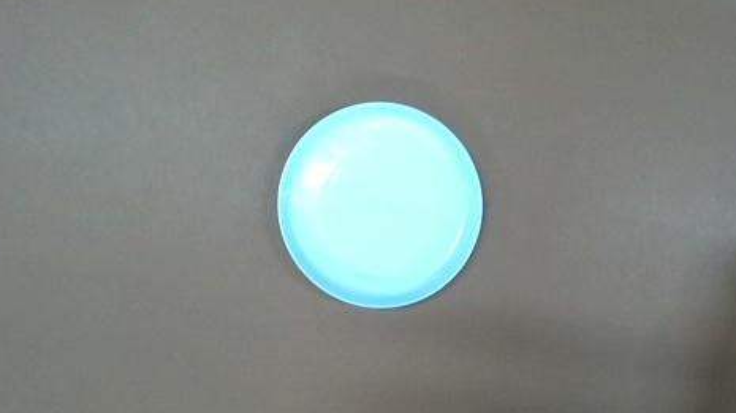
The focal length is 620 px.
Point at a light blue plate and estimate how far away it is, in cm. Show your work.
Pixel: (379, 185)
Endpoints: (380, 103), (380, 307)
Apparent size = 307 - 103 = 204 px
Real size ≈ 18.5 cm
Depth = focal length · real size / apparent size = 620 · 18.5 / 204 = 56.2 cm
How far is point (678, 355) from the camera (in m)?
0.627
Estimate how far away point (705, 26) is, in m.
0.589
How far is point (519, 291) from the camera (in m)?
0.600
